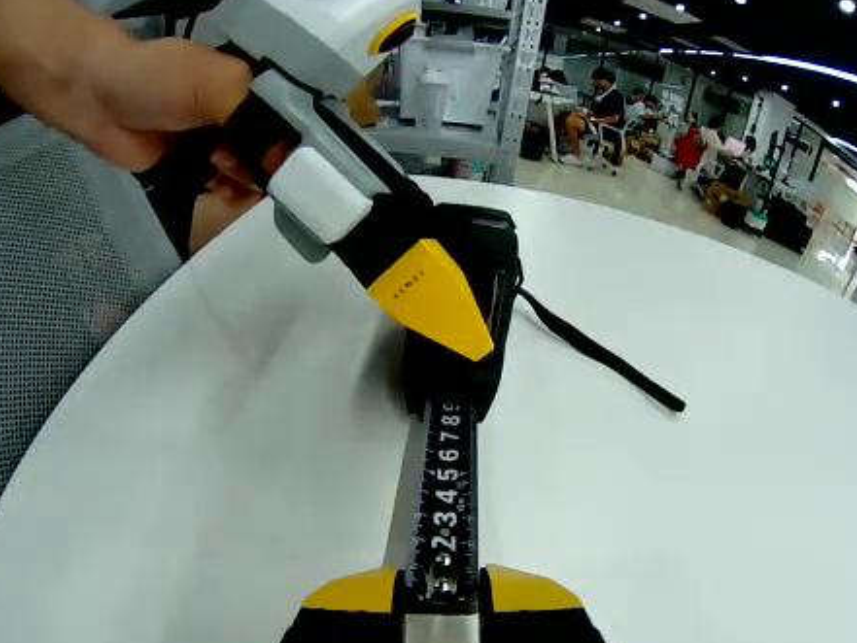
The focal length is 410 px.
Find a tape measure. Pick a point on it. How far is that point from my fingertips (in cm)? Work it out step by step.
Where the fingertips would meet: at (462, 561), depth ≈ 12.5 cm
Tape measure: at (444, 574), depth ≈ 11.4 cm
Ahead = object depth - fingertip depth = 11.4 - 12.5 = -1.1 cm
Right of the fingertips ≈ -0.6 cm
Down from the fingertips ≈ -0.1 cm
Distance = sqrt(ahead^2 + right^2 + down^2) = sqrt((-1.1)^2 + (-0.6)^2 + (-0.1)^2) = 1.3 cm
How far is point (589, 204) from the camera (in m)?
0.498
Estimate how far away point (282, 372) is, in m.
0.213
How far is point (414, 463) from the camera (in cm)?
18.3
